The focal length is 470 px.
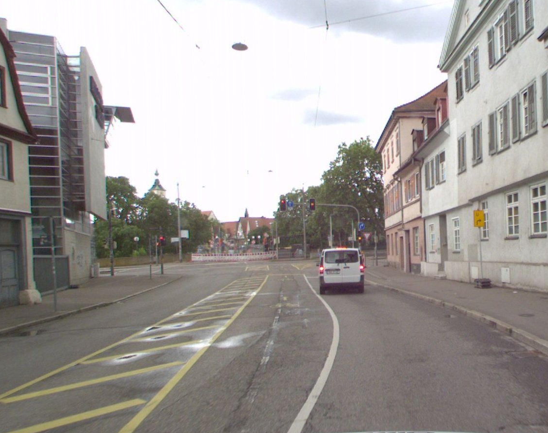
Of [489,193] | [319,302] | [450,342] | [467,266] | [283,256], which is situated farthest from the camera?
[283,256]

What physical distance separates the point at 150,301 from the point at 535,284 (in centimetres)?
1529

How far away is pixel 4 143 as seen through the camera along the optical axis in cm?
2143

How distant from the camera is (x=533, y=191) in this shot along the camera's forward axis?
1378 cm

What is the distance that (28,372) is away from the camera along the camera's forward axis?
7.84 m

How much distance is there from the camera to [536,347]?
6.60m

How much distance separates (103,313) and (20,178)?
25.6 ft

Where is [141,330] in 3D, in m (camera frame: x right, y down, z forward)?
(-2.85, 2.61, 11.74)

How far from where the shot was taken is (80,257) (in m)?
37.9

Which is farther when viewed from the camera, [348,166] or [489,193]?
[348,166]

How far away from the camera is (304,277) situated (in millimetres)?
32827

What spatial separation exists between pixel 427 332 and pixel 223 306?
868 centimetres

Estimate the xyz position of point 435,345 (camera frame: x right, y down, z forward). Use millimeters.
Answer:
(2673, 2104, 7310)

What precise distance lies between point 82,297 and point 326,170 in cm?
4633

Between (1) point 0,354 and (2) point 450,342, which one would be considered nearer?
(2) point 450,342

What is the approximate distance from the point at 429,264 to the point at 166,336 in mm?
19584

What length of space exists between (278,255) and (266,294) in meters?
43.6

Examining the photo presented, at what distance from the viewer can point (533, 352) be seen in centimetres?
633

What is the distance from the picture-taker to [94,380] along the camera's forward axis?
6915 mm

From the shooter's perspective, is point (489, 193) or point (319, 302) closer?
point (319, 302)

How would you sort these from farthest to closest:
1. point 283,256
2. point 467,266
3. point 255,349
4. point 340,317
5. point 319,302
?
point 283,256 → point 467,266 → point 319,302 → point 340,317 → point 255,349

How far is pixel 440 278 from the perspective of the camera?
22.8 meters

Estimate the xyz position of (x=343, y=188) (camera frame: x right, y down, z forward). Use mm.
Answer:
(10140, -3762, 65640)
